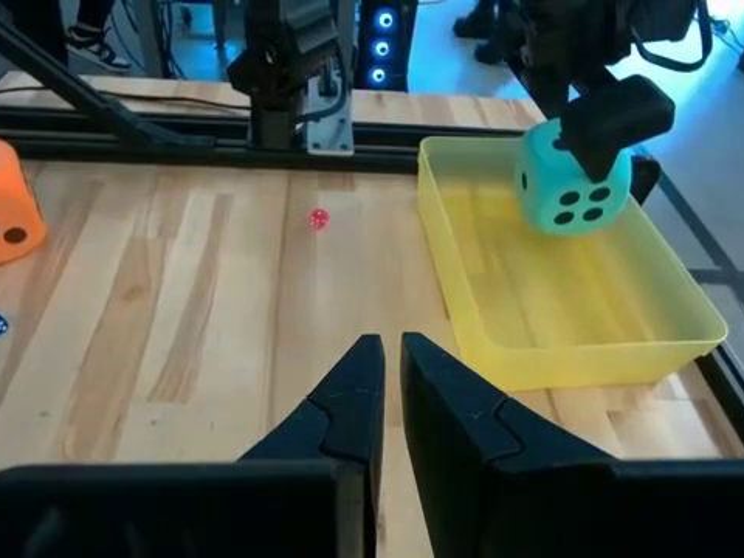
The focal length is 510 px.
Taking the point where the gripper's fingers meet when closed as the origin, give the x, y, z location of the teal die in cm along the camera axes, x right, y up, z backward.

(17.6, 7.7, -32.1)

